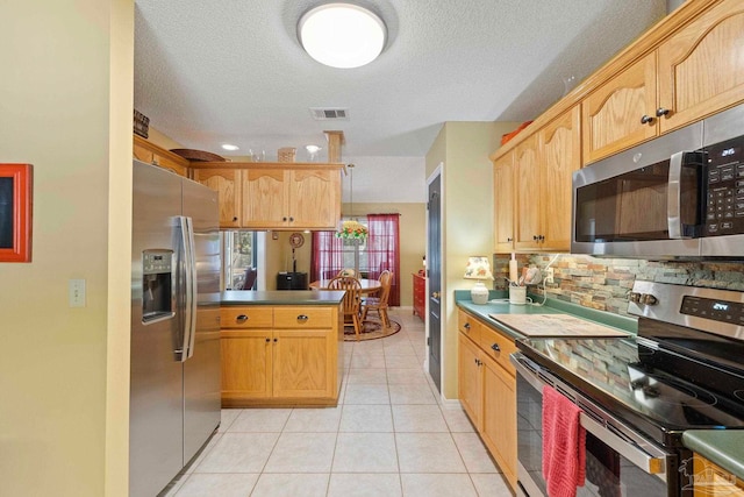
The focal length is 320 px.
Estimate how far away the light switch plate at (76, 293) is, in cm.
136.4
